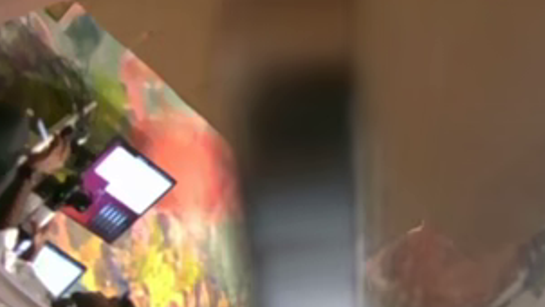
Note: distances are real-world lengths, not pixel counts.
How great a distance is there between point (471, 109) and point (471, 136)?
1.73 inches

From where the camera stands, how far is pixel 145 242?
269.1 centimetres

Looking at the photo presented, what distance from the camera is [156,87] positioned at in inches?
93.59

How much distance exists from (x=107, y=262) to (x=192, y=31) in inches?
80.18

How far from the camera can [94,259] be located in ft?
8.884

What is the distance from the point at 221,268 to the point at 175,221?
0.341 metres

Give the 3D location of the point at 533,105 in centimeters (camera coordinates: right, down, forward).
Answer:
(38.6, -7.1, 83.0)

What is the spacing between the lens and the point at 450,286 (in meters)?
2.578

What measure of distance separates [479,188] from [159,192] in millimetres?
1756

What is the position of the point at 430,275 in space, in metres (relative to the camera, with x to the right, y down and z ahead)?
(0.717, 0.551, 2.563)

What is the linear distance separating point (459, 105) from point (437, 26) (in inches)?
4.85

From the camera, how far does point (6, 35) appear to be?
2.221 metres

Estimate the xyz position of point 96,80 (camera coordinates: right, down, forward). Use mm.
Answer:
(-660, -276, 2337)

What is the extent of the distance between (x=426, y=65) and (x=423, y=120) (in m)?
0.084

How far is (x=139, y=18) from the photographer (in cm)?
91.1

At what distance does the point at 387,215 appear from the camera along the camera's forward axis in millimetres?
952

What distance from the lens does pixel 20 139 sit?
1.621 m

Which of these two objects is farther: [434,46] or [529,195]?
[529,195]

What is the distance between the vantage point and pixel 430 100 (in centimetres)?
85.6
